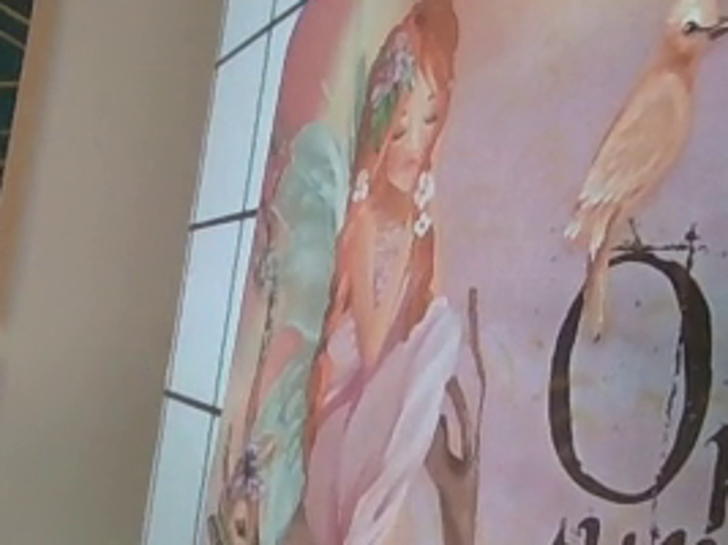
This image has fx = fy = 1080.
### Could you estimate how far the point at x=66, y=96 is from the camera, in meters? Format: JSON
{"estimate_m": 0.693}

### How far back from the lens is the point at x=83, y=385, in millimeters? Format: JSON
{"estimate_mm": 690}

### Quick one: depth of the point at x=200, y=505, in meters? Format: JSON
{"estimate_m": 0.533}

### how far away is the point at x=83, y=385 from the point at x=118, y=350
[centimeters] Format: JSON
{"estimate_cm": 3.3}

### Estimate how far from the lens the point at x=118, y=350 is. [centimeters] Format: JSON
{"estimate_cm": 69.9}

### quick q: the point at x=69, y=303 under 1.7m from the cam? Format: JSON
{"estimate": true}

